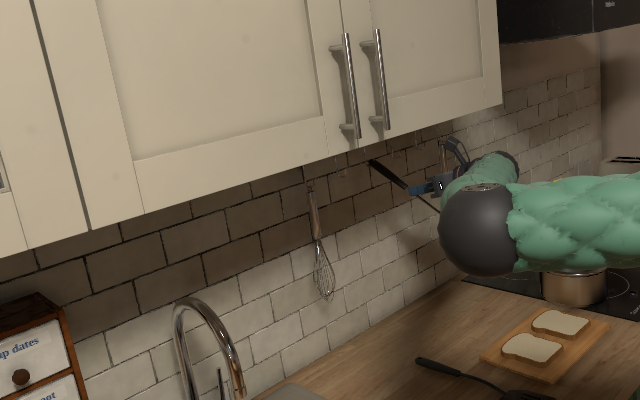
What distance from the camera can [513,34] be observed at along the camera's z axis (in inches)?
55.52

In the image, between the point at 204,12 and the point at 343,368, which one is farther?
the point at 343,368

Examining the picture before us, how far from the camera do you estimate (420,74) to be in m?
1.10

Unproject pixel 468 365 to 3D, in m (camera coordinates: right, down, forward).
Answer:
(0.343, 0.382, 1.310)

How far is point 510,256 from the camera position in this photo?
0.65 m

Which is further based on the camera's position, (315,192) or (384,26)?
(315,192)

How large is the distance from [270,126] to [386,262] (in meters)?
0.80

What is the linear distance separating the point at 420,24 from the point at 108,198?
2.228 feet

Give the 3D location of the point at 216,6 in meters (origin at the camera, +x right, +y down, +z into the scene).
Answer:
(-0.144, -0.269, 0.790)

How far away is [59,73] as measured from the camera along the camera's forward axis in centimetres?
65.4

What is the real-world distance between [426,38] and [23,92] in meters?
0.74

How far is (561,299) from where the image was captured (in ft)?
4.91

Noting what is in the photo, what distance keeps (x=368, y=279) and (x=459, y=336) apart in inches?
10.76

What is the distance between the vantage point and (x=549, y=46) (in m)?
2.07

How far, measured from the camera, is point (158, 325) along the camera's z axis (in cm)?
112.3

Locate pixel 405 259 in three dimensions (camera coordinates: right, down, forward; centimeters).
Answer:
(24.4, 17.0, 162.0)

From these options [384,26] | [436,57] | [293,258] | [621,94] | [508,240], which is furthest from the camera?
[621,94]

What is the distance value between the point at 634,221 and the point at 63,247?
2.863 feet

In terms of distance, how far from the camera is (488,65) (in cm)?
123.5

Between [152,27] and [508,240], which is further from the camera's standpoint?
[152,27]

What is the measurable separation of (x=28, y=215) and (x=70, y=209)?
46mm

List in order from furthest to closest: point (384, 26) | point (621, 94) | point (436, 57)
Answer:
point (621, 94) > point (436, 57) > point (384, 26)

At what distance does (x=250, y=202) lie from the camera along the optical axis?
1.24m
